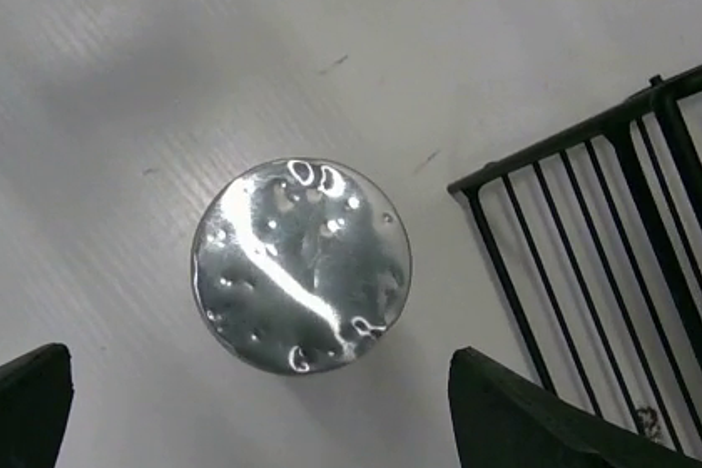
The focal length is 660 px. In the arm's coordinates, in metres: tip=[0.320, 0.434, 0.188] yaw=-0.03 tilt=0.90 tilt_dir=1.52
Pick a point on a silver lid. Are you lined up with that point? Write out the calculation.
Silver lid: pixel (303, 258)
Going straight down, the gripper lands at: (258, 354)
Error right in the picture ≈ 0.011 m
Error up in the picture ≈ 0.024 m
Picture right, in the arm's axes = (cos(yaw), sin(yaw)) = (cos(-0.03), sin(-0.03)) = (1.000, -0.030)
Picture up, in the arm's axes = (-sin(yaw), cos(yaw)) = (0.030, 1.000)
Move = error right × picture right + error up × picture up = 0.011 × (1.000, -0.030) + 0.024 × (0.030, 1.000) = (0.012, 0.024) m
New position = tip + move = (0.320, 0.434) + (0.012, 0.024) = (0.332, 0.458) m
Distance to move = √(0.012² + 0.024²) = 0.027 m
Lined up (within 0.02 m)? 0.027 ≥ 0.02, so no
